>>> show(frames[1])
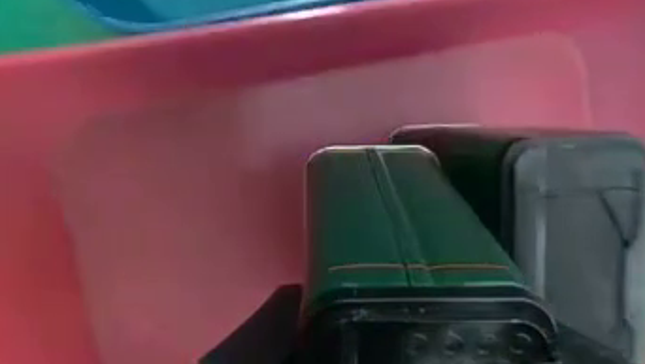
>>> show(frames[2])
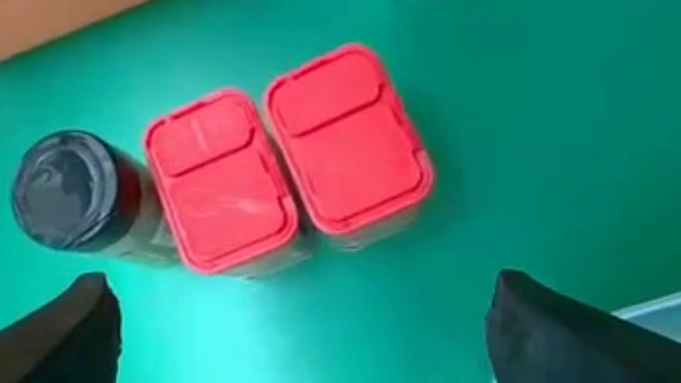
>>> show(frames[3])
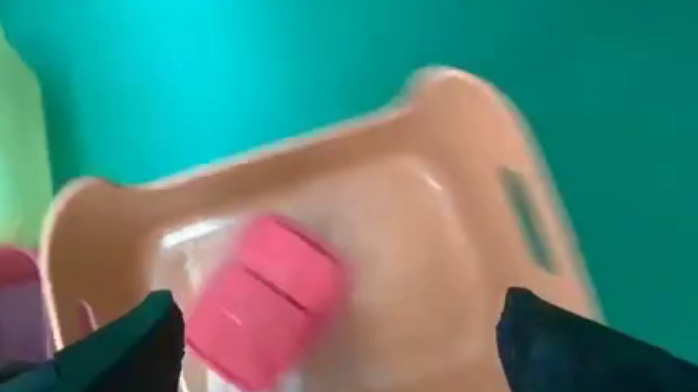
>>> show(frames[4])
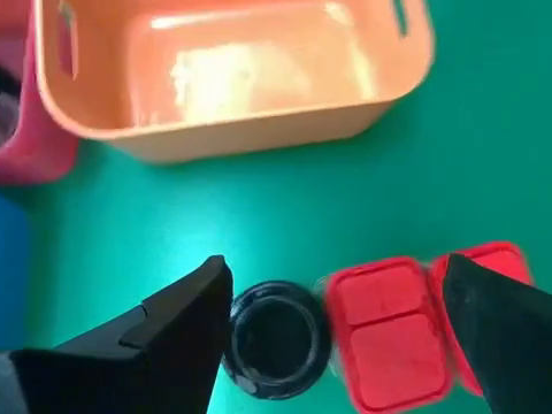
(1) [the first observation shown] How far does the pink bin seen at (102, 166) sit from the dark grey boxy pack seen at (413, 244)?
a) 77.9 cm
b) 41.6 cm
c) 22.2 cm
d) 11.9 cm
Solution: d
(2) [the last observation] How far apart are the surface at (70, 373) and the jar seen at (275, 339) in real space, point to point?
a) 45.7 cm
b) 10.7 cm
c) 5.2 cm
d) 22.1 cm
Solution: b
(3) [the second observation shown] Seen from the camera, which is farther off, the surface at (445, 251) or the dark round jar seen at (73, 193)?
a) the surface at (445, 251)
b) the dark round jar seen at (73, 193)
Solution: a
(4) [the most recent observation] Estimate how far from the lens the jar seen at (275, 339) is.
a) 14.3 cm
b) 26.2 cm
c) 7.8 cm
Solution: a
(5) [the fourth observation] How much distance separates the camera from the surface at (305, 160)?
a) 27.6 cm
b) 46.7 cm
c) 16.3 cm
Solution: a
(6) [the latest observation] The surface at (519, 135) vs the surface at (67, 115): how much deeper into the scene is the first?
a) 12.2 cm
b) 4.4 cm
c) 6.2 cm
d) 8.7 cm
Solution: d
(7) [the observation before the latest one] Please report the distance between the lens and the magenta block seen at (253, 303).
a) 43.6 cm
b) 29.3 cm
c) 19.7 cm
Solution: c
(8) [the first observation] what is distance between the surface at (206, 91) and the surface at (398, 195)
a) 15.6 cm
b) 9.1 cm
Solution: b
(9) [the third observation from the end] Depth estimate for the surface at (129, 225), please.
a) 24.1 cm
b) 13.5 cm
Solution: a
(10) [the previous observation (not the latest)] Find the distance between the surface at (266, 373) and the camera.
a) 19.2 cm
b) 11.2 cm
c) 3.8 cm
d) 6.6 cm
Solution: a
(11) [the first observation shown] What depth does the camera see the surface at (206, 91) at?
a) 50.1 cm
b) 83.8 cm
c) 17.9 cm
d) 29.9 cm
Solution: c
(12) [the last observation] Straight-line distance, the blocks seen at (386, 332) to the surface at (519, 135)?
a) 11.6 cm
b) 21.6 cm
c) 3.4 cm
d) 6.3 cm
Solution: b
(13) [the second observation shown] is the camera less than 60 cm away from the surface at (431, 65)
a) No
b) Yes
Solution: b
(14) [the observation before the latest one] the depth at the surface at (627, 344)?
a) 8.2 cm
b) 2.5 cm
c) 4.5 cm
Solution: a
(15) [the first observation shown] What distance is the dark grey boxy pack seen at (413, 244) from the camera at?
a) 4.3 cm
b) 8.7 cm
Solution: b
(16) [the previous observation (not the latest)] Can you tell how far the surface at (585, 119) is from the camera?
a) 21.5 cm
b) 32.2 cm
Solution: b
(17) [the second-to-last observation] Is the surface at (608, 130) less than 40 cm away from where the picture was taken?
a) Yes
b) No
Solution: a
